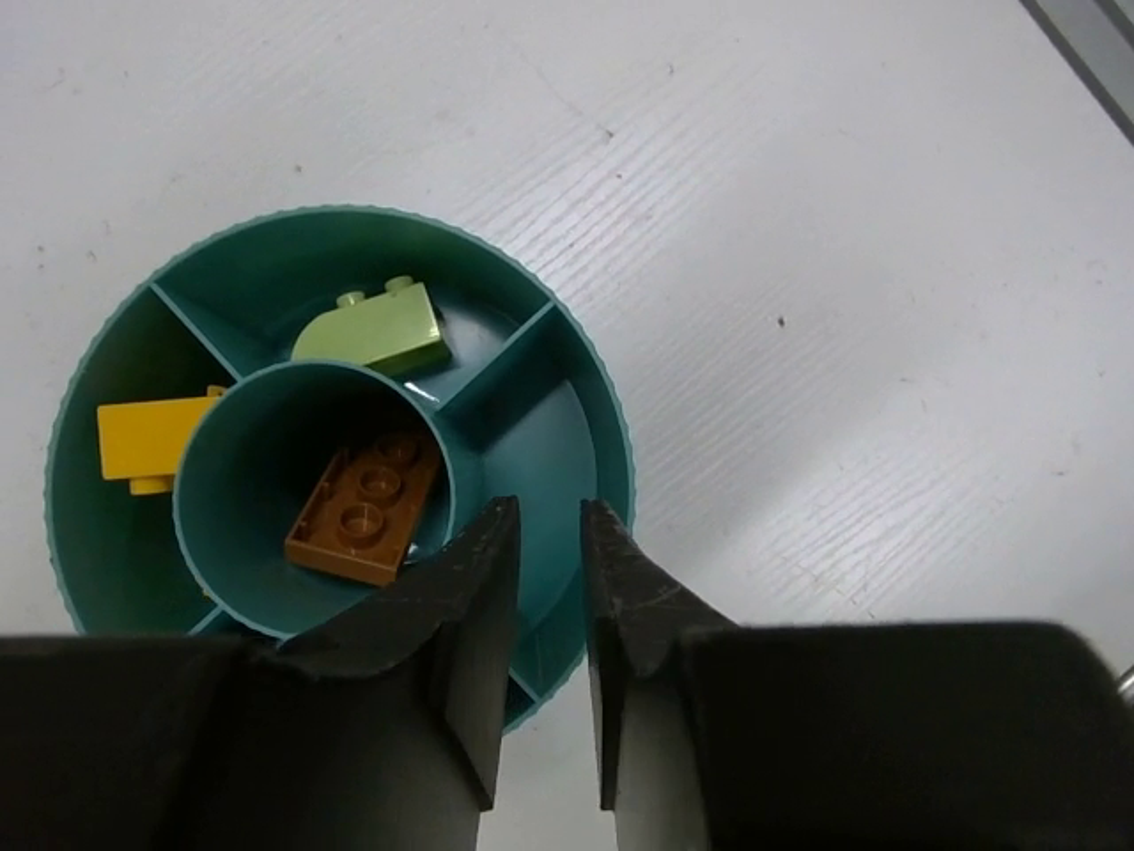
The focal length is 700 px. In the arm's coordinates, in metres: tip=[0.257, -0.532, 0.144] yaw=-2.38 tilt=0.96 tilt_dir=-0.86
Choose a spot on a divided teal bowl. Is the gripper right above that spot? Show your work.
Divided teal bowl: pixel (521, 412)
Where the gripper would land: (535, 501)
Error right in the image: about -0.004 m
Error up in the image: about 0.032 m
Image right, in the arm's axes = (cos(yaw), sin(yaw)) = (cos(-2.38), sin(-2.38)) = (-0.724, -0.690)
Image up, in the arm's axes = (-sin(yaw), cos(yaw)) = (0.690, -0.724)
Move = error right * image right + error up * image up = -0.004 * (-0.724, -0.690) + 0.032 * (0.690, -0.724) = (0.025, -0.020) m
New position = tip + move = (0.257, -0.532) + (0.025, -0.020) = (0.282, -0.552) m
Distance to move = sqrt(0.025^2 + (-0.020)^2) = 0.032 m
Lined up (within 0.02 m)? 0.032 >= 0.02, so no
